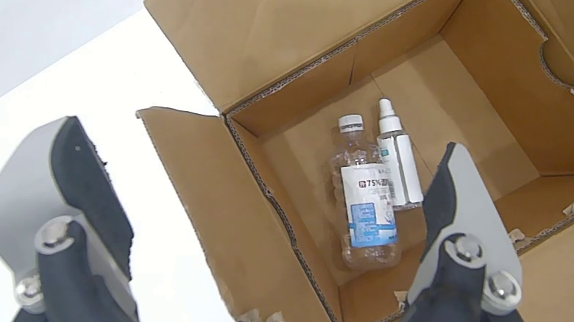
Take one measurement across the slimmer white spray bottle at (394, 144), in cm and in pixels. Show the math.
Actual size ≈ 13.9 cm
Endpoints: (384, 99), (410, 208)
Size in the image = √((410 - 384)² + (208 - 99)²) = 112 px
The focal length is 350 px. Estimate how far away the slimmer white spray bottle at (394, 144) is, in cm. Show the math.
Distance from the camera = focal length · actual size / size in the image = 350 · 13.9 / 112 = 43.4 cm
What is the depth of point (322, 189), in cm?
46.8
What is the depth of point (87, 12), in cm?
130.2
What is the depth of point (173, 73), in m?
0.532
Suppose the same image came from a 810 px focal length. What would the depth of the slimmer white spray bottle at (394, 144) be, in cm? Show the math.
Distance from the camera = focal length · actual size / size in the image = 810 · 13.9 / 112 = 100.5 cm
